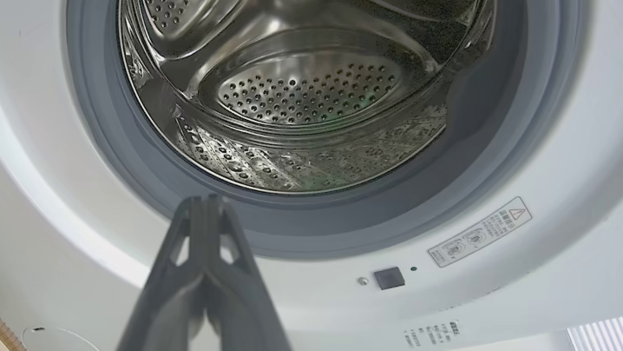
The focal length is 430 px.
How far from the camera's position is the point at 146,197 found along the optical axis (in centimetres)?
36.5

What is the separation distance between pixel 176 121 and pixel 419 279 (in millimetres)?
456

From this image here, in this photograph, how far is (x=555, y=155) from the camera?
350 millimetres

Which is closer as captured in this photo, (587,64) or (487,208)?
(587,64)

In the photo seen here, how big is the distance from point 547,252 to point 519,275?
0.028m

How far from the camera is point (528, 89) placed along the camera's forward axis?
320mm

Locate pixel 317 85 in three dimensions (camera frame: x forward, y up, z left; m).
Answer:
(0.740, 0.149, -0.006)

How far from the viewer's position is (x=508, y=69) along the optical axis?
0.334m

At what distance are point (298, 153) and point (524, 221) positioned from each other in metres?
0.426

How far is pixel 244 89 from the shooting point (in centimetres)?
72.7

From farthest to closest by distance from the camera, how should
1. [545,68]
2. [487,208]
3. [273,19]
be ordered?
[273,19] → [487,208] → [545,68]

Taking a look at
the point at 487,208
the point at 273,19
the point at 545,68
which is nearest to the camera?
the point at 545,68

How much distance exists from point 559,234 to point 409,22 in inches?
16.20

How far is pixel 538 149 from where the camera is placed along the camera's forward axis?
34.9 cm

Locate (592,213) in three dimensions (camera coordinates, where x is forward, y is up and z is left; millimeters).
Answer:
(363, -28, -202)

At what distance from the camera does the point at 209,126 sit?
28.92 inches

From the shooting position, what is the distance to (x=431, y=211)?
37.7 centimetres

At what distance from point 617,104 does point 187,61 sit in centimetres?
56.1

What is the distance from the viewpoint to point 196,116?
72.8 cm

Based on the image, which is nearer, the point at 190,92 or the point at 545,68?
the point at 545,68

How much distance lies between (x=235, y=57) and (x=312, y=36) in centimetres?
12.5

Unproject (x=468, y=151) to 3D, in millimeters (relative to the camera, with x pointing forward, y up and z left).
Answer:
(365, 18, -117)
